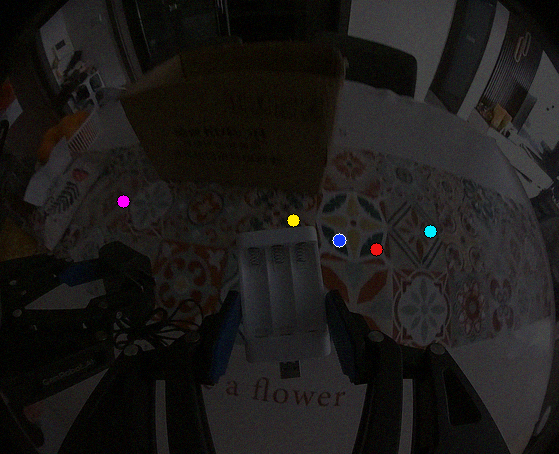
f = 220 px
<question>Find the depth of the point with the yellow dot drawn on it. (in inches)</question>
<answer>The distance between the lens and the point with the yellow dot drawn on it is 9.8 inches.</answer>
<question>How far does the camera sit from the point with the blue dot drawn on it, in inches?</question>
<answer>The z-distance from the camera to the point with the blue dot drawn on it is 9.4 inches.</answer>
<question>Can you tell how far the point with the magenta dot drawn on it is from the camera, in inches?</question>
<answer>From the lens, the point with the magenta dot drawn on it is about 10.6 inches away.</answer>
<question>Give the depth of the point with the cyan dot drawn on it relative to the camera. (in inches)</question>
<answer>From the lens, the point with the cyan dot drawn on it is about 9.5 inches away.</answer>
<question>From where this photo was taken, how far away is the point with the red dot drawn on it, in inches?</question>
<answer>The distance between the lens and the point with the red dot drawn on it is 9.2 inches.</answer>
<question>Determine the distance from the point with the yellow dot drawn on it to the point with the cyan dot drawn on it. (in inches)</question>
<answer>The distance separating the point with the yellow dot drawn on it and the point with the cyan dot drawn on it is roughly 7.4 inches.</answer>
